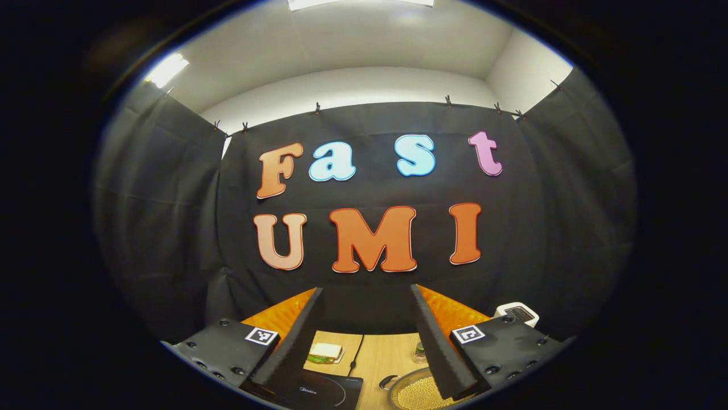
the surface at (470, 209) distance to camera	703 millimeters
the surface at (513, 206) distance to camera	675 millimeters
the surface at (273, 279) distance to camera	756 millimeters
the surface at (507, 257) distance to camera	646 millimeters
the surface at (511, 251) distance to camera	645 millimeters
